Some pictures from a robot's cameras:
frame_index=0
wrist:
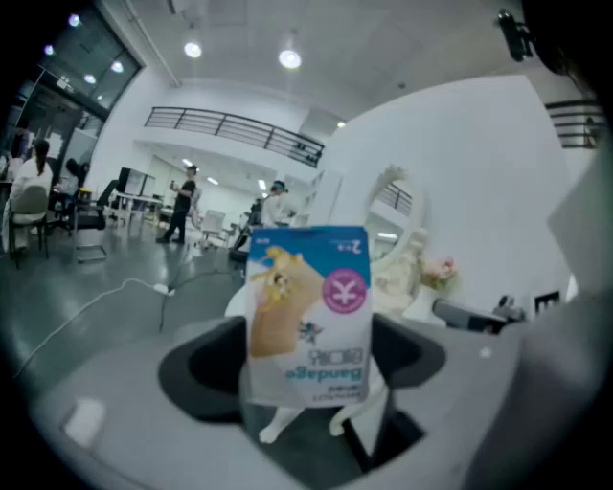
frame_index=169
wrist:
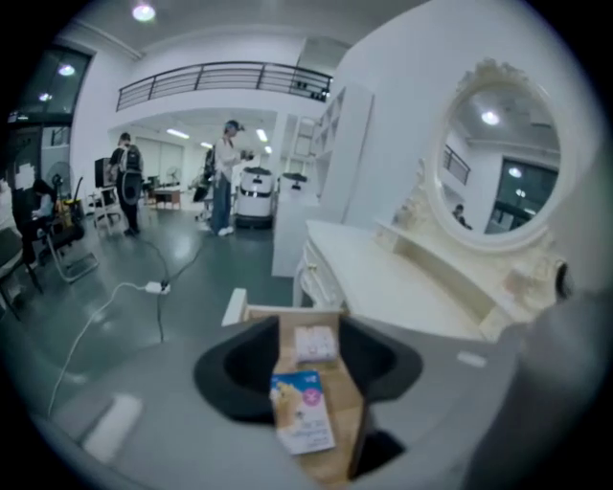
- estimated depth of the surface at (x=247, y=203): 2.19 metres.
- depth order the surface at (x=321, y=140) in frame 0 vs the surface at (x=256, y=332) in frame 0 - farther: The surface at (x=321, y=140) in frame 0.
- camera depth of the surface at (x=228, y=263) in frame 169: 1.43 metres.
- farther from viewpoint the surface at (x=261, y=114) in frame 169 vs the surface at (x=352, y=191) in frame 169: The surface at (x=261, y=114) in frame 169.
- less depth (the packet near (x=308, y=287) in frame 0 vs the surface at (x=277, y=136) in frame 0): The packet near (x=308, y=287) in frame 0.
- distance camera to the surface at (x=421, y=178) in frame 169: 0.48 metres.
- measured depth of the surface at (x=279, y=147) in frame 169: 2.54 metres.
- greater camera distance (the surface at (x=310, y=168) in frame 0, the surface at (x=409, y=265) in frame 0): The surface at (x=310, y=168) in frame 0.
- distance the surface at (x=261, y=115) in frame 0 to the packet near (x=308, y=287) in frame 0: 4.87 metres.
